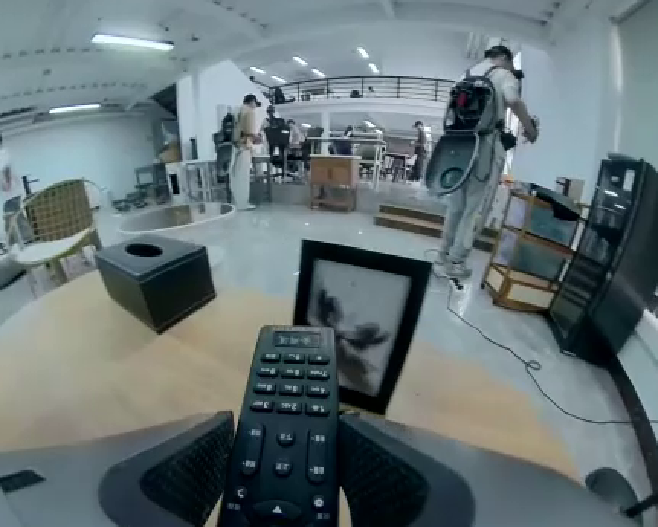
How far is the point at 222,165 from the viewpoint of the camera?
2.982 meters

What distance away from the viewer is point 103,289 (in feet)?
1.143

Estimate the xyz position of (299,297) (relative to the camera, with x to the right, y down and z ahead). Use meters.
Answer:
(-0.026, 0.030, 0.205)

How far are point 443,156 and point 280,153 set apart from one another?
3314 millimetres

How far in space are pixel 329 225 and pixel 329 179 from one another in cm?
89.5

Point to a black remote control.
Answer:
(280, 515)

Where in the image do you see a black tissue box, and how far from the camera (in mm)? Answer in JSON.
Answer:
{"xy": [158, 280], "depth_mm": 251}

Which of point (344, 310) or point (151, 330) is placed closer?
point (344, 310)

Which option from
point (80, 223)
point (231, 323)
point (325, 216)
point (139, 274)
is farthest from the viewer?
point (325, 216)

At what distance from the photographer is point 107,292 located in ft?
1.122

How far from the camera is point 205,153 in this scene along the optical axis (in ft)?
13.421

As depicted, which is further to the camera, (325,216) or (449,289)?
(325,216)

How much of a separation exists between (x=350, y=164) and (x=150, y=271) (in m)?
3.123

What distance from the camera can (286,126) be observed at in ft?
12.625

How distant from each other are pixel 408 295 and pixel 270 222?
2.639 meters

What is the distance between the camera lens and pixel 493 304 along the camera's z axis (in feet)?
4.473

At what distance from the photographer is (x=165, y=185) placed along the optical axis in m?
4.296

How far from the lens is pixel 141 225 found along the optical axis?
101.3cm

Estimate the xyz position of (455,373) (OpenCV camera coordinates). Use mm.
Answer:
(169, 136, 268)
